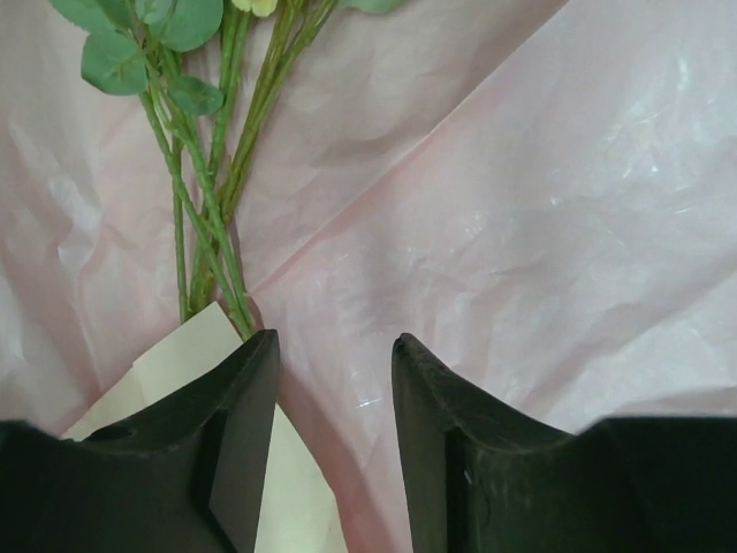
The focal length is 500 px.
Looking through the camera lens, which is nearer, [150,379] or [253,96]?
[253,96]

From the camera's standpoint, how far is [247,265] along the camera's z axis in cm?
27.4

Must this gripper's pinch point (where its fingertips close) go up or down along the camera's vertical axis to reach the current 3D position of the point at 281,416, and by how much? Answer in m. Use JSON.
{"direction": "down", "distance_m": 0.055}

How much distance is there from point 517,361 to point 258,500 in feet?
0.554

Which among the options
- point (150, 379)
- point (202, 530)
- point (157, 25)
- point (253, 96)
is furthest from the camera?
point (150, 379)

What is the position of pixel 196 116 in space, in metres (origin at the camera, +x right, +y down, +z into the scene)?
(-0.095, -0.088, 0.270)

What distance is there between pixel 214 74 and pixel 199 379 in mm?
217

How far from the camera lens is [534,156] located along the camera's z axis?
240mm

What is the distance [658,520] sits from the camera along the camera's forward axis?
32 mm

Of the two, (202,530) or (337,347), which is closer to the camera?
(202,530)

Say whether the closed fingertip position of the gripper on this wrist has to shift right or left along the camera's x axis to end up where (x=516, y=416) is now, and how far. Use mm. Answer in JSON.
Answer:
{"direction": "right", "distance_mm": 36}

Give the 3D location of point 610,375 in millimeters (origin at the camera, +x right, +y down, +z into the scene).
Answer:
(115, 47, 242)

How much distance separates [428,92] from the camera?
9.65 inches

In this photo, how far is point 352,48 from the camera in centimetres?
25.2

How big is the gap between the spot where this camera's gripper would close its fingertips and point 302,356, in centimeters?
13.0

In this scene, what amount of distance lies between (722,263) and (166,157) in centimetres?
27.8

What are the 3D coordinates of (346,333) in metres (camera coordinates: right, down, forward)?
(-0.012, 0.031, 0.267)

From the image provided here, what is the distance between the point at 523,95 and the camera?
23.7 cm

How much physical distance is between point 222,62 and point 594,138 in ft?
0.623

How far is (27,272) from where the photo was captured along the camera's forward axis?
31.2cm

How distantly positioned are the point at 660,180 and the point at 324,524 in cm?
22.8

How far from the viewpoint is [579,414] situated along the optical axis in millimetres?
246

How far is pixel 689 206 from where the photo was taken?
22.8cm

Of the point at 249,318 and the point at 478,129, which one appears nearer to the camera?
the point at 478,129

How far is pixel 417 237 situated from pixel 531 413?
0.104 m

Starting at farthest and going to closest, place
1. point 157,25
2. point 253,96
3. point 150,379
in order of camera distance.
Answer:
point 150,379, point 253,96, point 157,25

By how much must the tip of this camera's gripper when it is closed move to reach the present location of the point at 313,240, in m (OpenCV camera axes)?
(-0.018, -0.039, 0.116)
